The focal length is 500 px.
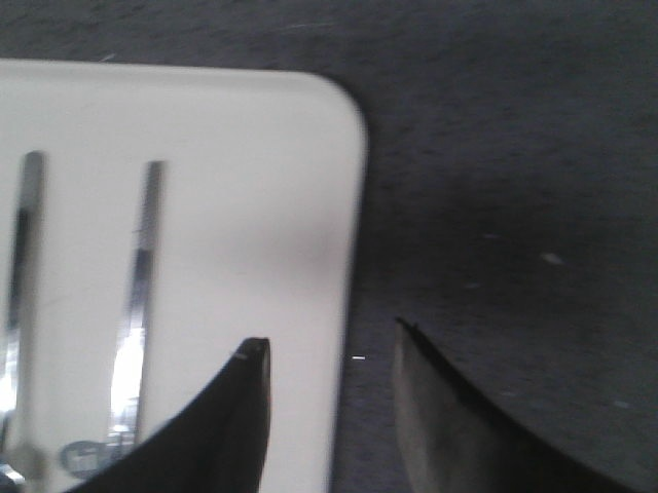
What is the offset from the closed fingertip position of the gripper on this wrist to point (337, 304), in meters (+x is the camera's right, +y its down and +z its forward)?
(0.002, 0.000, 0.115)

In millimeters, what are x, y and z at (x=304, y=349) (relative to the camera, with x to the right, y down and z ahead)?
(-10, 54, 237)

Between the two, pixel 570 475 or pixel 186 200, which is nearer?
pixel 570 475

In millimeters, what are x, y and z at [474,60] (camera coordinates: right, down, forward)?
(69, -81, 235)

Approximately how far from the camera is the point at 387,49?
0.235 meters

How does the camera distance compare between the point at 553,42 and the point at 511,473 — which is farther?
the point at 553,42

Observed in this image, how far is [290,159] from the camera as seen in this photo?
234 millimetres

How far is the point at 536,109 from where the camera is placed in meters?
0.236

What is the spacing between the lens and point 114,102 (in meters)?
0.233

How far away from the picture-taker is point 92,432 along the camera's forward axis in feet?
0.780

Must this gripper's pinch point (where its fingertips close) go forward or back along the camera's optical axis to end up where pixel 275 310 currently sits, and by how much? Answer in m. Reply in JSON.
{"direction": "forward", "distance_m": 0.120}

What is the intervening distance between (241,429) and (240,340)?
157 millimetres

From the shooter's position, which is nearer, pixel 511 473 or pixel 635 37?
pixel 511 473

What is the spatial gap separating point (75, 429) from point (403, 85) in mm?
221

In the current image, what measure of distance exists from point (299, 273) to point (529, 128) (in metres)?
0.126

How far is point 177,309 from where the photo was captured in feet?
0.777

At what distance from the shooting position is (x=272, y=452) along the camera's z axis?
238 millimetres

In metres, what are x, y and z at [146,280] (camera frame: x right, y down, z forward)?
(-0.083, 0.021, 0.236)

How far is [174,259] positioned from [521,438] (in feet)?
0.630

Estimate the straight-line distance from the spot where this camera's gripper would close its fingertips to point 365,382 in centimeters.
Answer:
12.8

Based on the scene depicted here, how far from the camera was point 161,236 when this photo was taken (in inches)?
9.29

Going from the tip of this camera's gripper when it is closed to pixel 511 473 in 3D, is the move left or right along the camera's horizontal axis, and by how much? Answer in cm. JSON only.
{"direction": "right", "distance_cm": 2.0}

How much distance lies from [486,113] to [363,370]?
13.3 centimetres

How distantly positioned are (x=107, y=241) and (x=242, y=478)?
0.591 ft

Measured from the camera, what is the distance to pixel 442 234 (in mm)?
237
